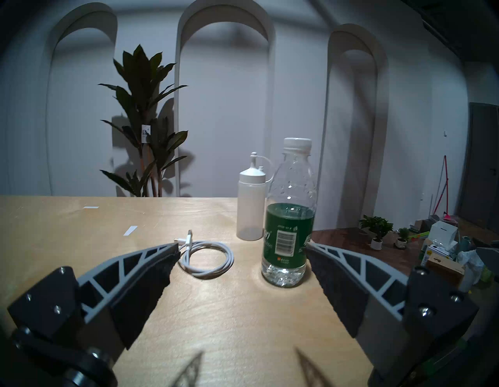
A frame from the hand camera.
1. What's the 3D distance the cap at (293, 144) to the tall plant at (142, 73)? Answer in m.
1.306 metres.
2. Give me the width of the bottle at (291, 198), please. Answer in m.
0.057 metres.
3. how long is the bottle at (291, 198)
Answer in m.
0.184 metres.
